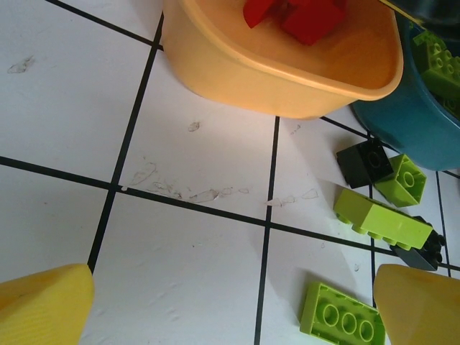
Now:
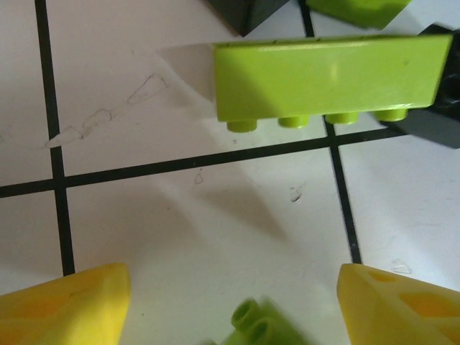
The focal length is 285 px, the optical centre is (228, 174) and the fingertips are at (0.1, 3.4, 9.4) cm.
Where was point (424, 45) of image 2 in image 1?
[425, 227]
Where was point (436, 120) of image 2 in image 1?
[416, 255]
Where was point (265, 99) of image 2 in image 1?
[372, 223]
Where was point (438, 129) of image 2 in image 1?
[413, 258]
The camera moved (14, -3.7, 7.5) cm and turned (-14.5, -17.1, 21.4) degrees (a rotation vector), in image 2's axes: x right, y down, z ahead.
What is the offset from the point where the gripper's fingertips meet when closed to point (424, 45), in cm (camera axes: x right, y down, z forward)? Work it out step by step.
Same point in image 1: (425, 227)
Lens distortion: small
Without the rotation = (425, 227) rotated by (14.5, 17.1, -21.4) degrees = (588, 38)
Parallax in x = 588 − 424 = 164 px
Pixels from centre = 588 − 228 = 360 px
Depth = (focal length × move right − pixels from centre × move ahead) ÷ parallax = (285 × 14 − 360 × 7.5) ÷ 164 = (3990 − 2700) ÷ 164 = 1290 ÷ 164 = 7.9 cm
Right of the camera = (x − centre x) × depth ÷ focal length = (424 − 228) × 7.9 ÷ 285 = 5.4 cm
Down from the camera = (y − centre y) × depth ÷ focal length = (45 − 174) × 7.9 ÷ 285 = -3.6 cm
Offset = (right, down, depth) − fingertips = (5.4, -3.6, 7.9) − (0.1, 3.4, 9.4) = (5.3, -7.0, -1.5) cm
If I closed now, would that point be between the fingertips? no
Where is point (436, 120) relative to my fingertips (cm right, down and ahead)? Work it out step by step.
Same point in image 1: (416, 255)
Lens distortion: small
Without the rotation = (416, 255) rotated by (14.5, 17.1, -21.4) degrees = (579, 80)
Parallax in x = 579 − 436 = 143 px
Pixels from centre = 579 − 228 = 351 px
Depth = (focal length × move right − pixels from centre × move ahead) ÷ parallax = (285 × 14 − 351 × 7.5) ÷ 143 = (3990 − 2632.5) ÷ 143 = 1357.5 ÷ 143 = 9.5 cm
Right of the camera = (x − centre x) × depth ÷ focal length = (436 − 228) × 9.5 ÷ 285 = 6.9 cm
Down from the camera = (y − centre y) × depth ÷ focal length = (120 − 174) × 9.5 ÷ 285 = -1.8 cm
Offset = (right, down, depth) − fingertips = (6.9, -1.8, 9.5) − (0.1, 3.4, 9.4) = (6.8, -5.2, 0.1) cm
If I closed now, would that point be between the fingertips? no
